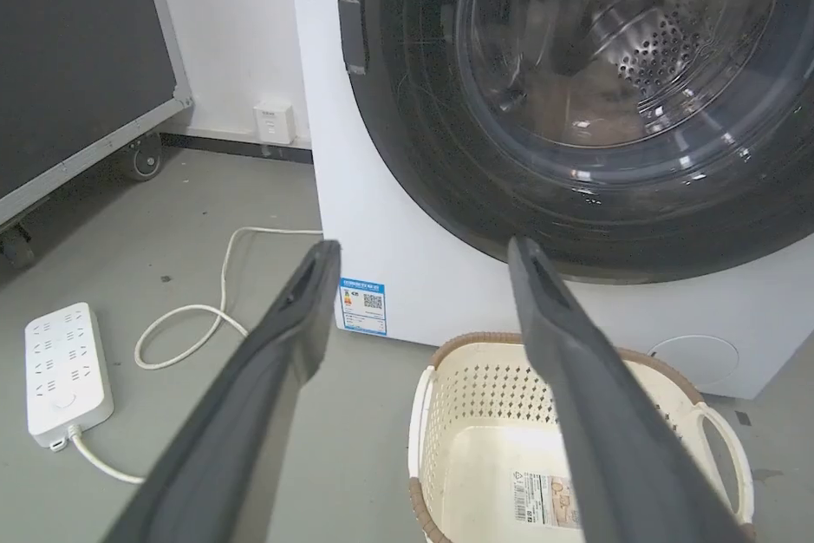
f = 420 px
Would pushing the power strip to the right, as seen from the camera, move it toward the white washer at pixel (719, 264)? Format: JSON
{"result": "yes"}
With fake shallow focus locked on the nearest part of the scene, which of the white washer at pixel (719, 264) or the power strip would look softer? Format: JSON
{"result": "the power strip"}
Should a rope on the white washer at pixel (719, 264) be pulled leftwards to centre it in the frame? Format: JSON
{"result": "yes"}
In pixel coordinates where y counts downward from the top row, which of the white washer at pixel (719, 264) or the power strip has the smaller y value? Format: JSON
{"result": "the white washer"}
